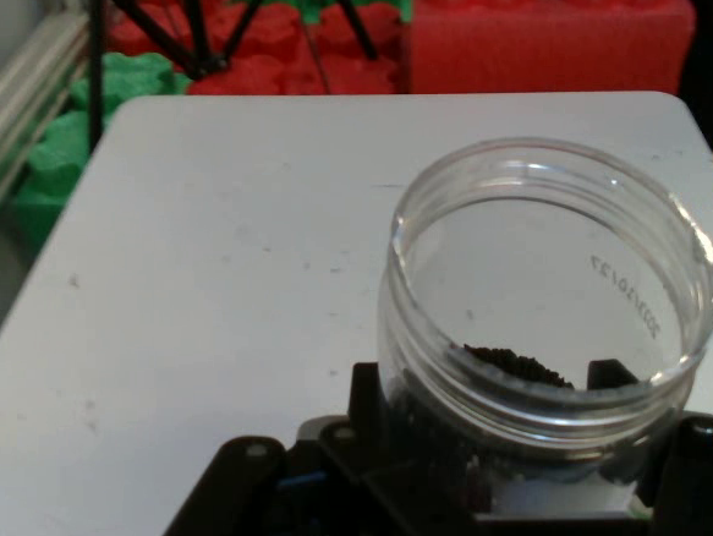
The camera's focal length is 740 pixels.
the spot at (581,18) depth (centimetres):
79.5
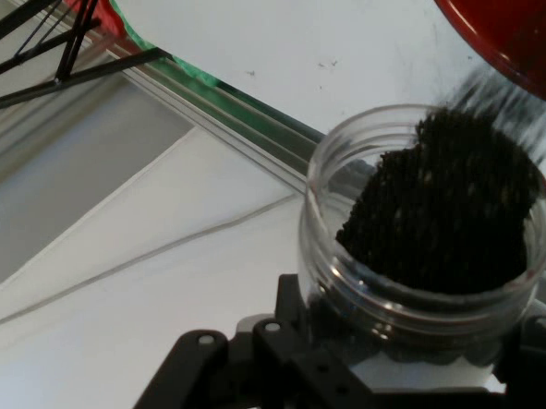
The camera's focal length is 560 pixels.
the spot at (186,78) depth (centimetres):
91.0
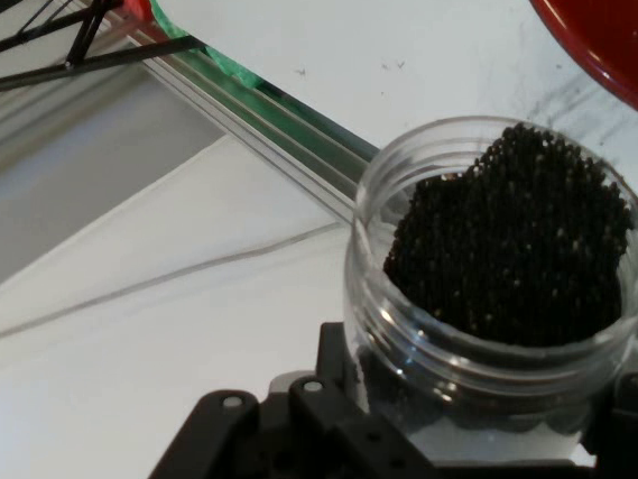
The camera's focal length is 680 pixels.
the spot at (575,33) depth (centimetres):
23.6
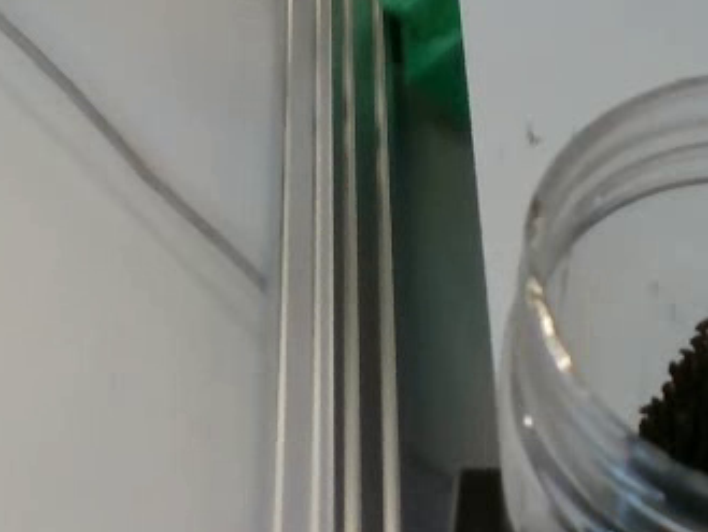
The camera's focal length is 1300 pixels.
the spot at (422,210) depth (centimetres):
93.1
